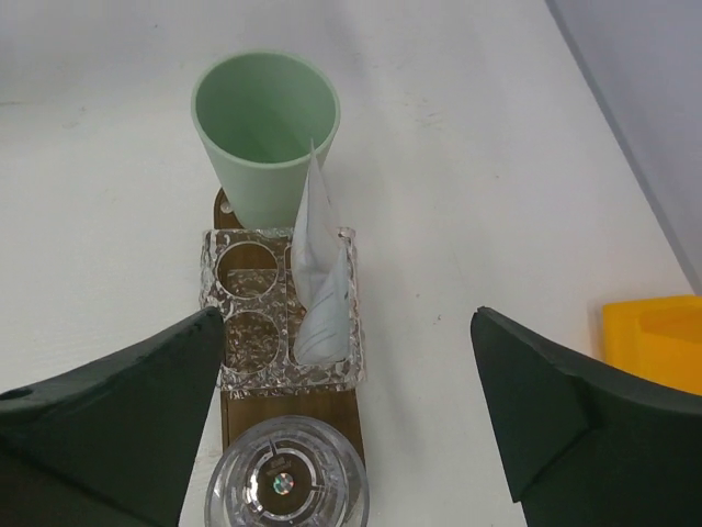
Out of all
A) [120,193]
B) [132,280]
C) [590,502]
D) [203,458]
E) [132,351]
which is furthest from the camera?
[120,193]

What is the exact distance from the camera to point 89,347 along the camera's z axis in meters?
0.332

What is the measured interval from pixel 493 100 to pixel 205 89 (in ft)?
1.186

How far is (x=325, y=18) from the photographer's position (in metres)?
0.501

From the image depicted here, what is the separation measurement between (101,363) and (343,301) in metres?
0.108

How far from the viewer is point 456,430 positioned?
0.357 m

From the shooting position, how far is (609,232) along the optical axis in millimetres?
458

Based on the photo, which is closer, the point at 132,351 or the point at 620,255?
the point at 132,351

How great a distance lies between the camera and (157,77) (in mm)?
432

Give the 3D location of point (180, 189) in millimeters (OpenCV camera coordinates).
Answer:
(-159, -71, 392)

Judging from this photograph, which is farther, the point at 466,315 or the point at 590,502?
the point at 466,315

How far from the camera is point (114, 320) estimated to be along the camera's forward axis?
0.343m

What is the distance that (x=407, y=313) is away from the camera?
1.270 feet

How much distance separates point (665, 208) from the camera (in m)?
0.490

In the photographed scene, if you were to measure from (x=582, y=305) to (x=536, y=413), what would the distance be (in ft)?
1.213

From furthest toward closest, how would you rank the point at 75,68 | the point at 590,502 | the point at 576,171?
the point at 576,171, the point at 75,68, the point at 590,502

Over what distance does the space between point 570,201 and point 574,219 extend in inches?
0.85

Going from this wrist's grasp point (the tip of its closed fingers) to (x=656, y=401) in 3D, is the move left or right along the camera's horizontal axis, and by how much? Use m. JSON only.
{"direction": "right", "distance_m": 0.051}

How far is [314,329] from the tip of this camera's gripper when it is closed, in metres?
0.083

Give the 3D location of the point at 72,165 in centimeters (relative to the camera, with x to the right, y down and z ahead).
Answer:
(-25.4, -9.2, 38.4)

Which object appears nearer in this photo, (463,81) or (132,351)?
(132,351)

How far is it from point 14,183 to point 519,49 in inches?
22.52

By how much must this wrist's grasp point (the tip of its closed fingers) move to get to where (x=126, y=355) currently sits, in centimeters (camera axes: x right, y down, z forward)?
(-5.1, 0.3, -5.2)

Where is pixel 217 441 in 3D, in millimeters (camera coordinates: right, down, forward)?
(-103, 134, 324)

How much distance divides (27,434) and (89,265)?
34.5 cm

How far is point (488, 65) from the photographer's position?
1.702 feet

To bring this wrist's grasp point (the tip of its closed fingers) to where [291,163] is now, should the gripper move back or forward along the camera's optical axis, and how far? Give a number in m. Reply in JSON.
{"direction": "forward", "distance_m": 0.097}
